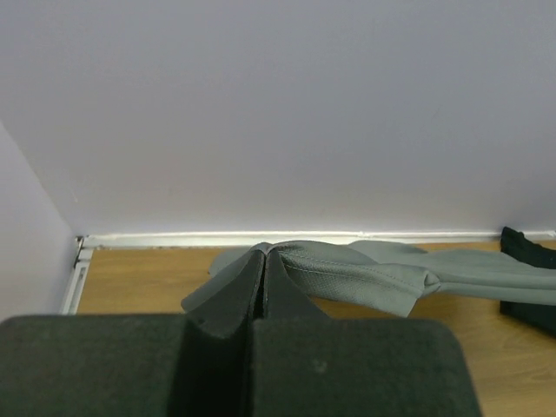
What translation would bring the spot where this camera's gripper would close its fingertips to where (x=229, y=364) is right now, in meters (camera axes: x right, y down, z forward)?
(-0.001, 0.004, -0.098)

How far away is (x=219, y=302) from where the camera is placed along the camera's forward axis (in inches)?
3.39

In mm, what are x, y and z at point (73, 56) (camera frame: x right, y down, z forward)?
(-264, -199, 429)

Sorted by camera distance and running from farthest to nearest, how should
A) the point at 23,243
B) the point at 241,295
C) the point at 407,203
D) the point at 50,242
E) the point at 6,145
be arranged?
the point at 407,203
the point at 50,242
the point at 23,243
the point at 6,145
the point at 241,295

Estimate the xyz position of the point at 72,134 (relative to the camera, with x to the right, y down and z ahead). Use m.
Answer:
(-0.318, -0.120, 0.516)

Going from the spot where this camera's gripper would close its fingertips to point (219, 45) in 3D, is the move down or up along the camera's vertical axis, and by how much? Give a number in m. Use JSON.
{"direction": "up", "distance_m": 0.234}

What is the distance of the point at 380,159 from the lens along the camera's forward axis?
24.39 inches

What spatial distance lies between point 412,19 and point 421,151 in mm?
242

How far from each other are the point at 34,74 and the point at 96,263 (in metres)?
0.360

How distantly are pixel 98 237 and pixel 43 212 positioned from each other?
13.3 cm

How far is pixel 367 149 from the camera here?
0.598m

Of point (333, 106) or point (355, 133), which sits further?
point (355, 133)

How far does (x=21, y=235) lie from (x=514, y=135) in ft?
2.780

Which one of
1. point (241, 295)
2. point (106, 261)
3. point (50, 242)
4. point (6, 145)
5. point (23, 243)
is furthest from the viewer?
point (106, 261)

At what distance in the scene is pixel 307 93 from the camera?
0.501 metres

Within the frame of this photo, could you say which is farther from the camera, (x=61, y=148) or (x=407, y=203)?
(x=407, y=203)

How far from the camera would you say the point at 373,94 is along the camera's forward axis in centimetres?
51.3

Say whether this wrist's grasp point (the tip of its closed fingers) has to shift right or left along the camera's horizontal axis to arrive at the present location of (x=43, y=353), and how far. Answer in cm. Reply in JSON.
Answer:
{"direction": "left", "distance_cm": 1.6}

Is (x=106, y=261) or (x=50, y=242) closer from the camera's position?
(x=50, y=242)

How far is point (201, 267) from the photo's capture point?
685 millimetres

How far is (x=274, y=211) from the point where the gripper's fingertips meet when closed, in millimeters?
557

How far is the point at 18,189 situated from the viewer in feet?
1.714

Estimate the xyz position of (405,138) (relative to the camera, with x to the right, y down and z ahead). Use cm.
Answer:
(21.6, -12.8, 58.7)

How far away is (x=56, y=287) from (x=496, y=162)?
2.847ft

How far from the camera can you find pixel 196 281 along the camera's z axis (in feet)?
2.179

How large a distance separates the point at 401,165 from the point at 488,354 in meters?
0.397

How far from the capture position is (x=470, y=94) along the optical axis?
1.733ft
